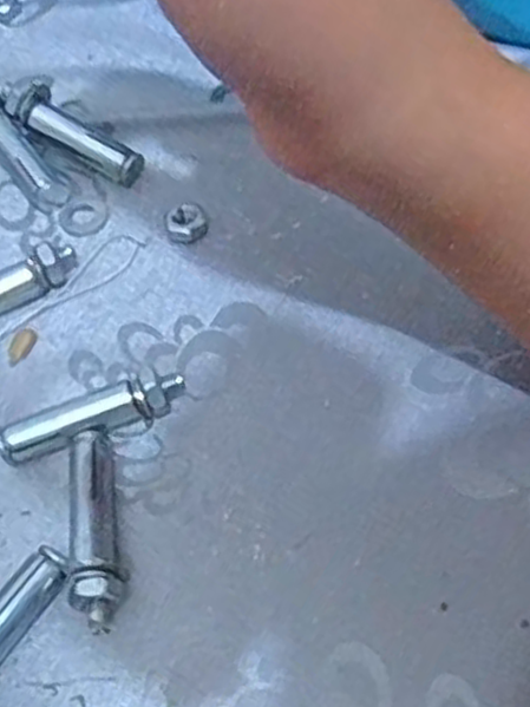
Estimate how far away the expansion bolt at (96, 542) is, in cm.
24.1
